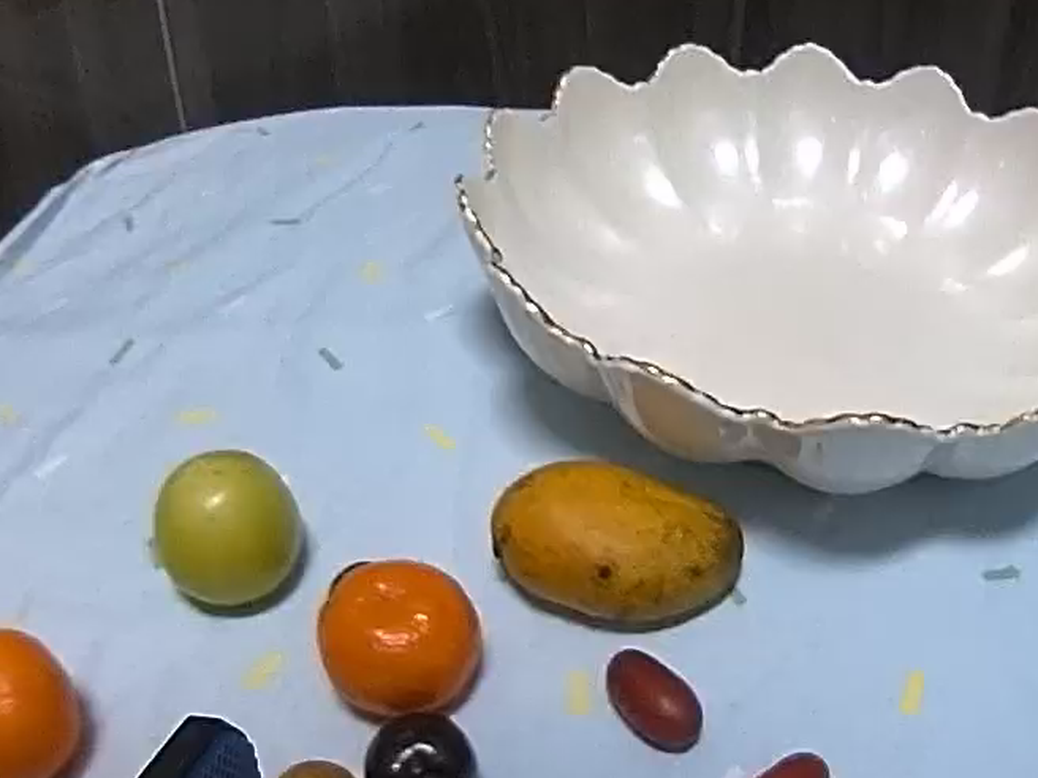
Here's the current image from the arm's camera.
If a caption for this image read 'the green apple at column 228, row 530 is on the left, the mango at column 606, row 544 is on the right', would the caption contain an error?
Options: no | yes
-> no
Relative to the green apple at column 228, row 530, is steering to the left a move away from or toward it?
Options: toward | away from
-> toward
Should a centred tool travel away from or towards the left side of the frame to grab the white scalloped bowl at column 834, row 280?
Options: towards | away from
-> away from
